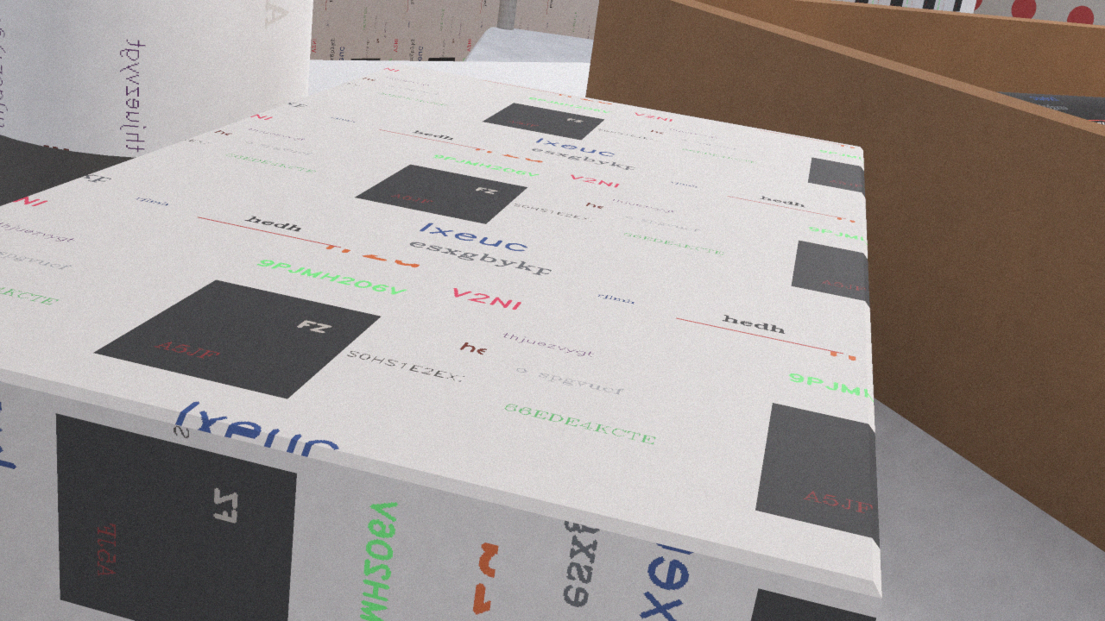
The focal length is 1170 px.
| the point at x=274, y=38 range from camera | 25.6cm |
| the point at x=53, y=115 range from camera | 24.1cm |
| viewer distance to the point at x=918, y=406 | 26.8cm |
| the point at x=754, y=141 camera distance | 23.3cm |
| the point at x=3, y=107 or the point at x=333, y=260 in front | the point at x=333, y=260 |
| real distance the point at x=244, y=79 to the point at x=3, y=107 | 5.0cm |
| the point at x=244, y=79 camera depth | 25.2cm |
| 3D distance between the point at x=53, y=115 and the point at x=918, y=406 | 19.9cm |
